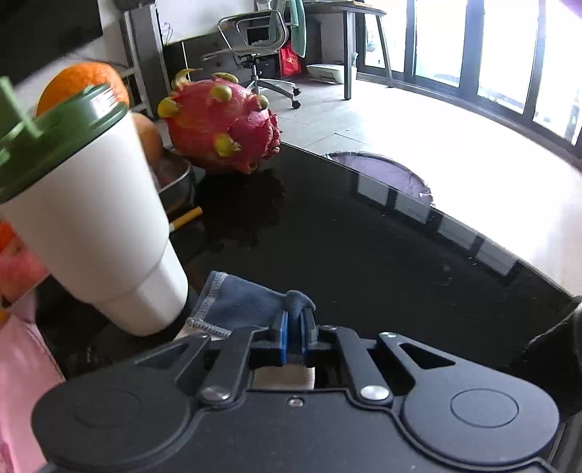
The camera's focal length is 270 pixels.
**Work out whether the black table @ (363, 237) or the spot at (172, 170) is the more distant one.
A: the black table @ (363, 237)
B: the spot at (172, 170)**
B

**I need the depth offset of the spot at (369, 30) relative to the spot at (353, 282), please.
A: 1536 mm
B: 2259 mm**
A

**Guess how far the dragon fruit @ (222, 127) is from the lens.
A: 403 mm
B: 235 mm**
B

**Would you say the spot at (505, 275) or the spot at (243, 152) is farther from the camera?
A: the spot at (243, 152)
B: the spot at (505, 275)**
A

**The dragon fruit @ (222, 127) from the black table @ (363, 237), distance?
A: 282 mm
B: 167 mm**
B

